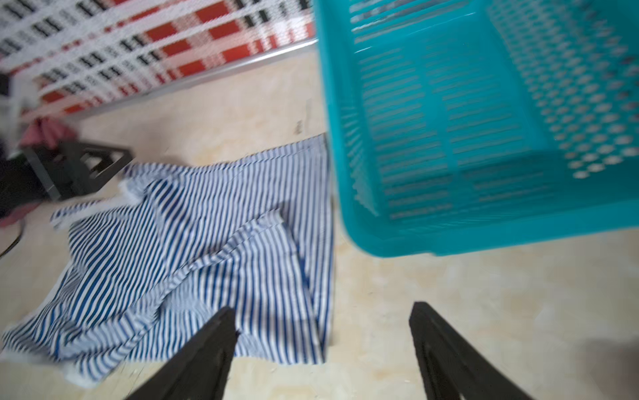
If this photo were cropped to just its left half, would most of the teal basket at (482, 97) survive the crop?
No.
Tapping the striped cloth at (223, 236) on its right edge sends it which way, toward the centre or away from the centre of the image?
Away from the centre.
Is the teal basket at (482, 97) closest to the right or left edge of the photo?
Right.
